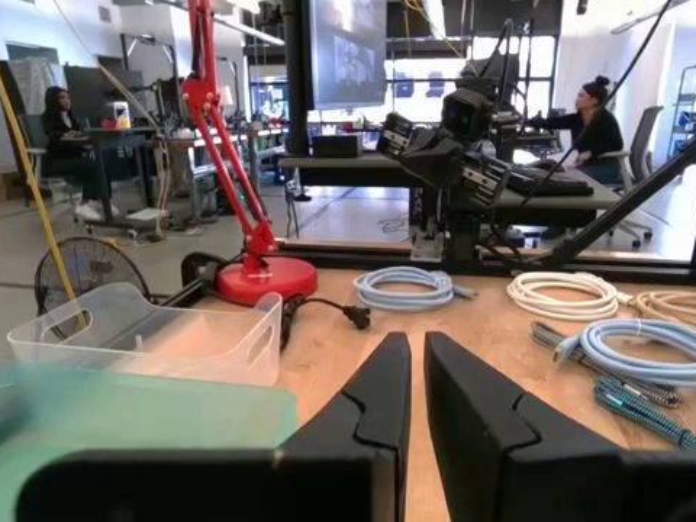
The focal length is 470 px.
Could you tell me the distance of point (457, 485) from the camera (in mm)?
79

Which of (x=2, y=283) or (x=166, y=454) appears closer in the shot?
(x=166, y=454)

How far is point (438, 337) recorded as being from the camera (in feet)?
0.337

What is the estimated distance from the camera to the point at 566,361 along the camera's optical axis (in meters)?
0.478

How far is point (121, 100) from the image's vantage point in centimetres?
496.6

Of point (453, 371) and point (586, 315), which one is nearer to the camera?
point (453, 371)

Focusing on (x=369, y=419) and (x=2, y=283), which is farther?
(x=2, y=283)

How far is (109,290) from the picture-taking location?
0.498 meters

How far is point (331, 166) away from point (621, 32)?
345.6 centimetres

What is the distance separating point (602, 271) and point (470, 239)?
21.2 centimetres

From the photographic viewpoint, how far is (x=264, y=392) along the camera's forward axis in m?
0.338

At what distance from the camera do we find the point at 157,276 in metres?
3.688

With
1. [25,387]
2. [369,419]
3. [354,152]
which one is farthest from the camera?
[354,152]

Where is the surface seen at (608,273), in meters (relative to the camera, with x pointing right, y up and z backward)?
(0.408, -0.020, -0.714)

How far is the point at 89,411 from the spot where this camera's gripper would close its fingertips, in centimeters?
36.5

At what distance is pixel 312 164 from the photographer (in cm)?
109.3

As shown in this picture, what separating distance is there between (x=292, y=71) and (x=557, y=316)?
0.767 meters

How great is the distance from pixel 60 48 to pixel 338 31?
558.7 centimetres

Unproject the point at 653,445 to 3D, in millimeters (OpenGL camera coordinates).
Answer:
(239, -145, -351)

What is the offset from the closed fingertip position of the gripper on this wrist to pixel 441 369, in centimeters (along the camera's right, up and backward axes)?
(0.2, 0.0, 2.2)

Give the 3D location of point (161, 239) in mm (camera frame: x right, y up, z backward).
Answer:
(-1820, 204, -4682)

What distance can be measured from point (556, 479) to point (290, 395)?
30.3 cm

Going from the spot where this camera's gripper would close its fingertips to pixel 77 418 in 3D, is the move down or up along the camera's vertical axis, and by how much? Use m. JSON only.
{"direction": "down", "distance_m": 0.107}

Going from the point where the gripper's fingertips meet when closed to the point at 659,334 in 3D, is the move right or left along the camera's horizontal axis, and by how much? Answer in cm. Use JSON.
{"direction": "right", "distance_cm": 32.5}

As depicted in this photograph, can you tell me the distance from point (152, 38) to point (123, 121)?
3.582 feet

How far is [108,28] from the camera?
5.398 meters

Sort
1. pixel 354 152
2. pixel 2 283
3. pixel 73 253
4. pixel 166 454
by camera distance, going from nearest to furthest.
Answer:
pixel 166 454
pixel 354 152
pixel 73 253
pixel 2 283
